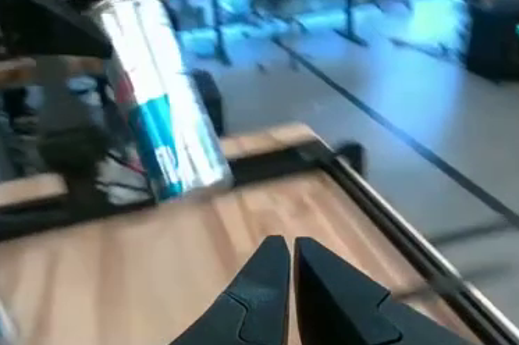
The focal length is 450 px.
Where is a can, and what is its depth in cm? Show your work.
Location: (155, 91)
Endpoints: (120, 111), (191, 82)
Apparent size = √((191 − 120)² + (111 − 82)²) = 77 px
Real size ≈ 4.8 cm
Depth = focal length × real size / apparent size = 450 × 4.8 / 77 = 28.1 cm
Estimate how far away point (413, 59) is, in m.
3.868
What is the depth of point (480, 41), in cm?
324.0
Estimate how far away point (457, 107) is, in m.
2.923
